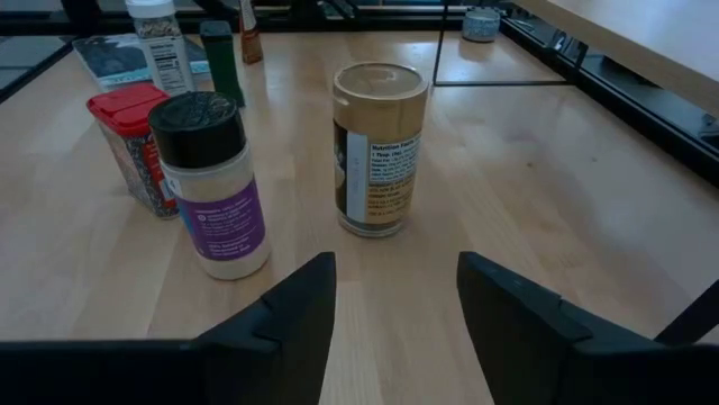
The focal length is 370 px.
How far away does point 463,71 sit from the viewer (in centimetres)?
53.5

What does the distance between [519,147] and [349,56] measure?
12.21 inches

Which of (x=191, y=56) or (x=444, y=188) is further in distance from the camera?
(x=191, y=56)

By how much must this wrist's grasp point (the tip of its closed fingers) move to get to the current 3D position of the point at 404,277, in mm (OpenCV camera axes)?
(18, 33, 141)

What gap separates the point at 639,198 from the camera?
32.3cm

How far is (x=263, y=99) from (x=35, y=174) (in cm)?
23.4

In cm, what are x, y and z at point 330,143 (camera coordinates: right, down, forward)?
(-3.3, -6.0, 37.5)

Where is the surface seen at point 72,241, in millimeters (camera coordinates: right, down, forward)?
(-213, 29, 263)

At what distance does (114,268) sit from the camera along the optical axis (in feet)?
0.808

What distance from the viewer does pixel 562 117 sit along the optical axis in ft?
1.428

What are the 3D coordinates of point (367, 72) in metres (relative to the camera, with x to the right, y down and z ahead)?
(0.003, -0.084, 0.236)

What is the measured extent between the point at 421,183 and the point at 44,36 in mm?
689

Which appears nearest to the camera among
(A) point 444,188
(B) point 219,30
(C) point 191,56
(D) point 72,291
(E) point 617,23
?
(E) point 617,23

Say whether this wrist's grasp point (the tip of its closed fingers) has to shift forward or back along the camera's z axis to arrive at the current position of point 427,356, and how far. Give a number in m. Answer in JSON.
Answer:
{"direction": "forward", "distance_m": 0.099}

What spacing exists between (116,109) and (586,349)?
0.291 metres

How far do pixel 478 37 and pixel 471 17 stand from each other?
3.5 centimetres

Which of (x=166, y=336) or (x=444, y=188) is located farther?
(x=444, y=188)

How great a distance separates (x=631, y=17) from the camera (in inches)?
8.81

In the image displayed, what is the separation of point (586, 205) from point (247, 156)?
28.3 centimetres

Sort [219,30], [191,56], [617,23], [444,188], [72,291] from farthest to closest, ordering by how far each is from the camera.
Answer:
[191,56] > [219,30] > [444,188] > [72,291] > [617,23]

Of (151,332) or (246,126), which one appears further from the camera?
(246,126)

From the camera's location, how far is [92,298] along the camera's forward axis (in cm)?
22.8

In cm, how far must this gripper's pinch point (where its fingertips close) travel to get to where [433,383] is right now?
12.1

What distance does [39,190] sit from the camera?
0.305 m

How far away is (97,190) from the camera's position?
30.7cm

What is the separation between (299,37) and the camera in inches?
24.71

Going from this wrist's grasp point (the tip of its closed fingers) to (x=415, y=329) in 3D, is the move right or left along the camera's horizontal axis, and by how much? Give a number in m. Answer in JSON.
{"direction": "right", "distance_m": 0.021}
